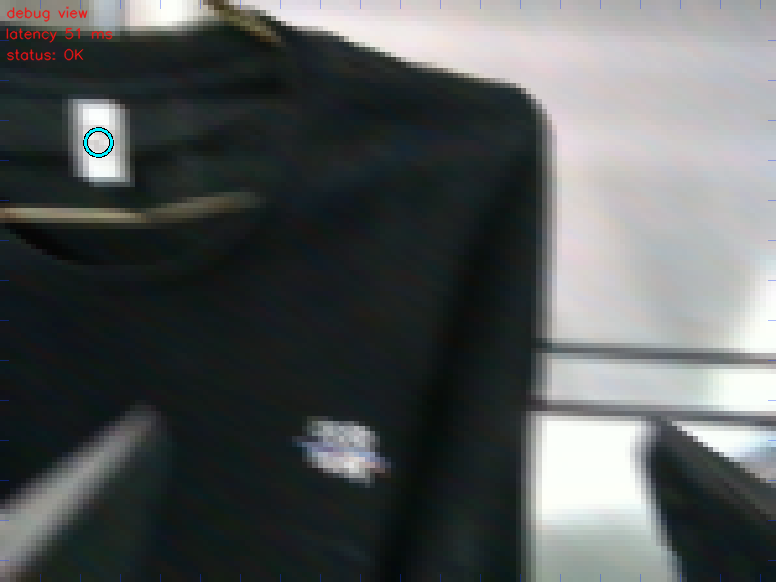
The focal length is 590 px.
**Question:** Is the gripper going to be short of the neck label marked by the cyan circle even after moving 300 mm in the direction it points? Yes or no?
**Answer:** No

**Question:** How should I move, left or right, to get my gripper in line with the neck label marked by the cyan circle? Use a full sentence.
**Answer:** From the hand's current position, the neck label marked by the cyan circle is to the left.

